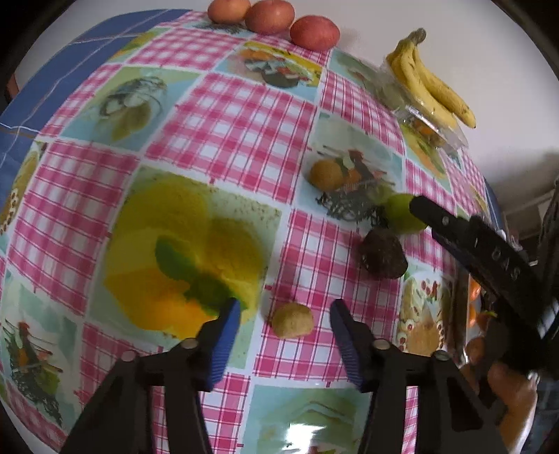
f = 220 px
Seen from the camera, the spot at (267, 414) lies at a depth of 11.8 cm.
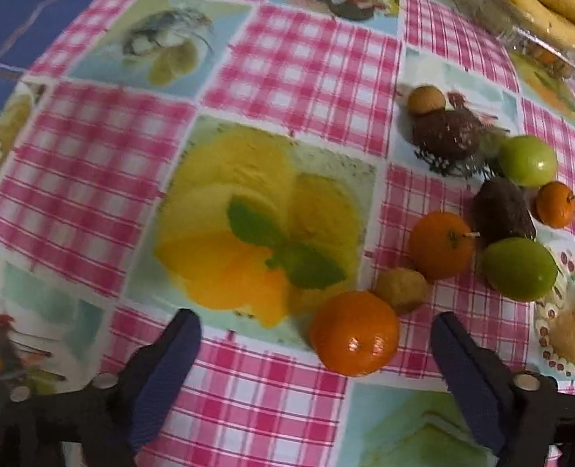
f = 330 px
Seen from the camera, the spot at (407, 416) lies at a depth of 14.9 cm.
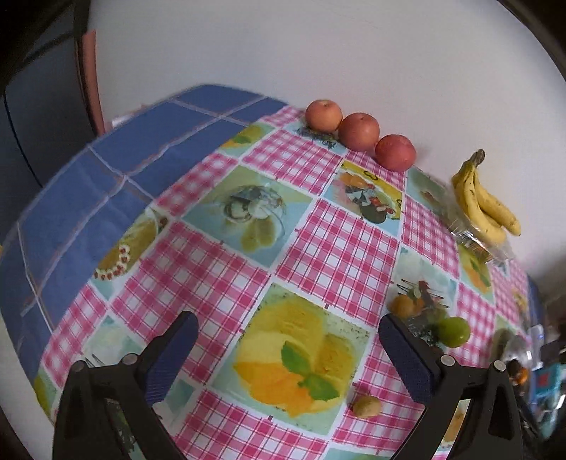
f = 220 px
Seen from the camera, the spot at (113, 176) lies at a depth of 23.6 cm.
